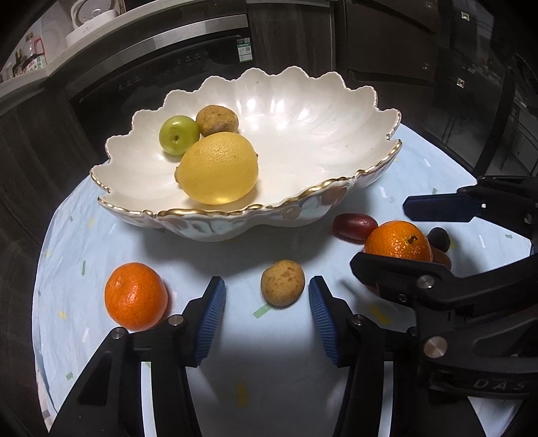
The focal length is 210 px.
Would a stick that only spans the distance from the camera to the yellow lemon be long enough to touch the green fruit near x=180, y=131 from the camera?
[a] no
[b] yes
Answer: a
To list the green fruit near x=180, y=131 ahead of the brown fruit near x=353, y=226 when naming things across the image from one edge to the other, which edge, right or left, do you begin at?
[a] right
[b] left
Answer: b
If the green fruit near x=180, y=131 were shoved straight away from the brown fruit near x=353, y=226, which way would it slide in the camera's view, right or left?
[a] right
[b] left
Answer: b
